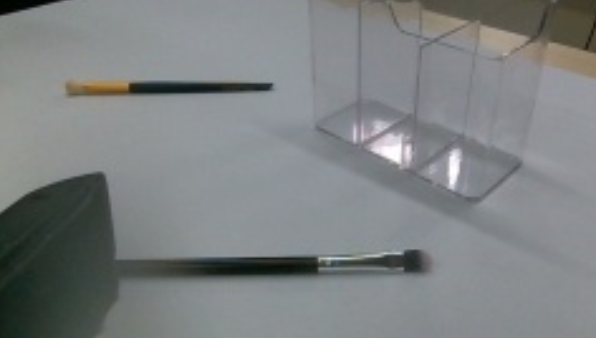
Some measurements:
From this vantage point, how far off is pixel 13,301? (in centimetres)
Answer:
6.5 cm.
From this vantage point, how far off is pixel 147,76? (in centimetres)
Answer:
44.8 cm.
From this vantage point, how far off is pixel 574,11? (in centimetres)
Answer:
142.1 cm.
